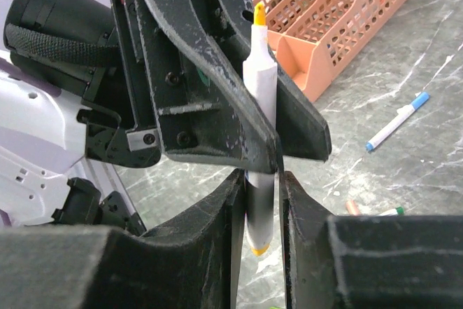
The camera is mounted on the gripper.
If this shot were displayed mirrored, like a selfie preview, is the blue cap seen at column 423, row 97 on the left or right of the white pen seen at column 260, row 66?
Left
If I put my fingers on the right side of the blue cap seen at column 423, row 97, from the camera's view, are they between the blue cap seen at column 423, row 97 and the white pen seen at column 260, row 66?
No
